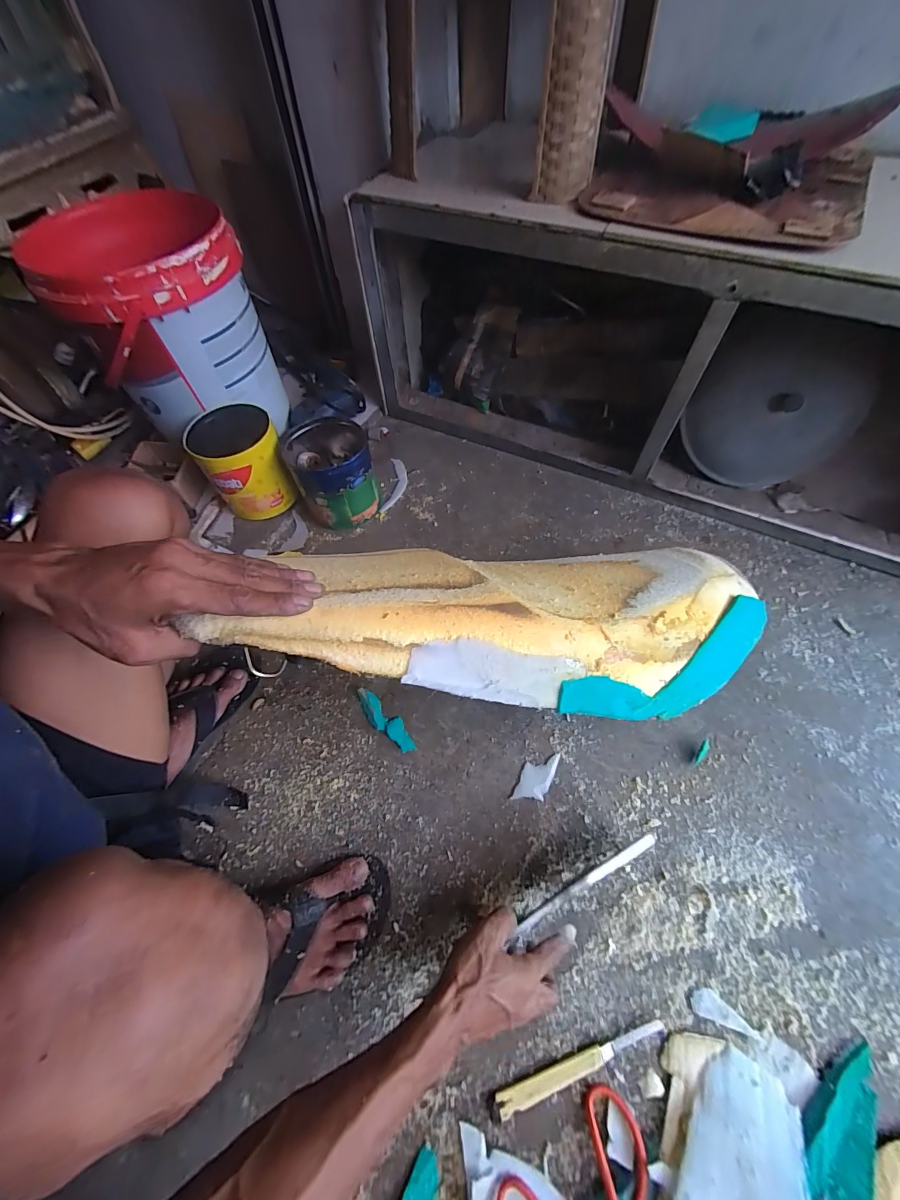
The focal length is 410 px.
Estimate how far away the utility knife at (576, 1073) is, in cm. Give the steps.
Opposite edges: (493, 1109), (664, 1026)
Real size across the line of sight: about 20.9 cm
Apparent size = sqrt((664 - 493)^2 + (1109 - 1026)^2) = 190 px
Distance = focal length * real size / apparent size = 410 * 20.9 / 190 = 45.1 cm
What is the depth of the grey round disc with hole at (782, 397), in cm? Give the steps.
Opposite edges: (690, 399), (875, 399)
Real size across the line of sight: about 31.5 cm
Apparent size = 875 - 690 = 185 px
Distance = focal length * real size / apparent size = 410 * 31.5 / 185 = 69.8 cm
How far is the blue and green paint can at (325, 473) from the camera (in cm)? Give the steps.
Opposite edges: (312, 421), (360, 524)
Real size across the line of sight: about 22.3 cm
Apparent size = sqrt((360 - 312)^2 + (524 - 421)^2) = 114 px
Distance = focal length * real size / apparent size = 410 * 22.3 / 114 = 80.2 cm
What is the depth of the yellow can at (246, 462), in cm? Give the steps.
Opposite edges: (212, 410), (274, 517)
Real size across the line of sight: about 24.0 cm
Apparent size = sqrt((274 - 212)^2 + (517 - 410)^2) = 124 px
Distance = focal length * real size / apparent size = 410 * 24.0 / 124 = 79.4 cm
